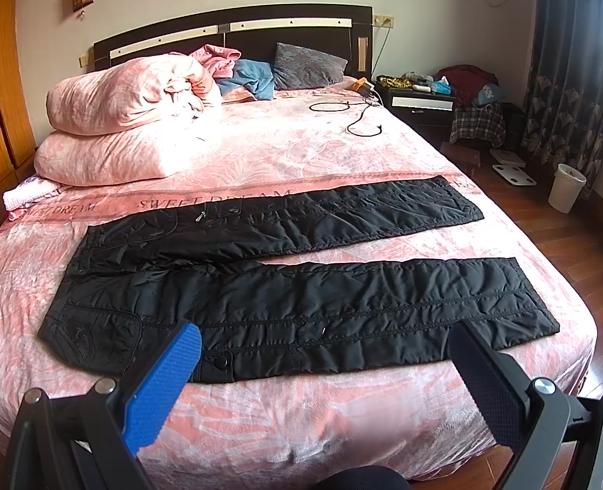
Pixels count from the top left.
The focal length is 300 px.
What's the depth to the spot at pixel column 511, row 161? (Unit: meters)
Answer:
Approximately 1.951 m.
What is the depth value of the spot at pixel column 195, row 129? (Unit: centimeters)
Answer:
Approximately 100.4 cm.
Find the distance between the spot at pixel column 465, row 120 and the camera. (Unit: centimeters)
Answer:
Approximately 184.3 cm.
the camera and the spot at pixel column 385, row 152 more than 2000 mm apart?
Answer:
No.
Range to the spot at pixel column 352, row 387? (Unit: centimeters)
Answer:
Approximately 35.5 cm.
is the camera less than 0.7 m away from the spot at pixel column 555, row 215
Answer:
No.
